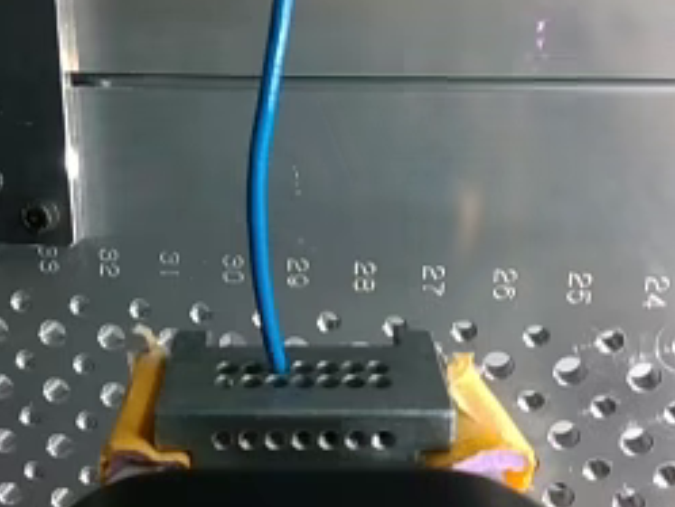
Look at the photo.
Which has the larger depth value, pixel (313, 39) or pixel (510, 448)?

pixel (313, 39)

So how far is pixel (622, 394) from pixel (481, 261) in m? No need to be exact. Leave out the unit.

0.06

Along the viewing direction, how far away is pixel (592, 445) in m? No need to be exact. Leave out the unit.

0.24

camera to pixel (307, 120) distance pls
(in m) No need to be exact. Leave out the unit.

0.23

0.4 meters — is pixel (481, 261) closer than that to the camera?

yes

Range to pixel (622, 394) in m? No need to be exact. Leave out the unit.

0.24

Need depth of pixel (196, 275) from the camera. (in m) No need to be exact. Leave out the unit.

0.25

